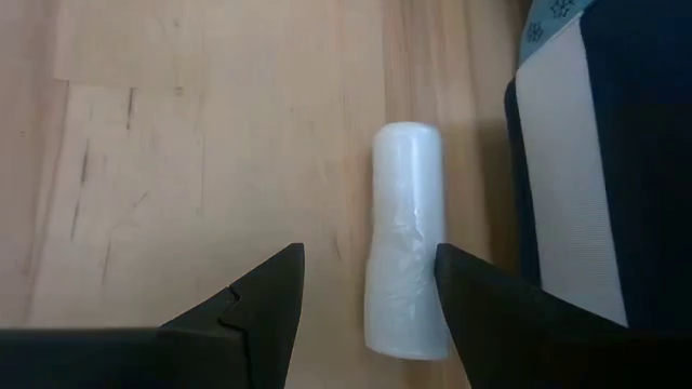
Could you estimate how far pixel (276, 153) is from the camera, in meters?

0.125 meters.

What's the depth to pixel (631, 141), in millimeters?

86 millimeters.

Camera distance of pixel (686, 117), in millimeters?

78 millimeters.

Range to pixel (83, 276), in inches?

3.8 inches.

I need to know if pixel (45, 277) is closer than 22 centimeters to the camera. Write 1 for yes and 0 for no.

1

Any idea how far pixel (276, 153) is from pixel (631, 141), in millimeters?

103 millimeters.

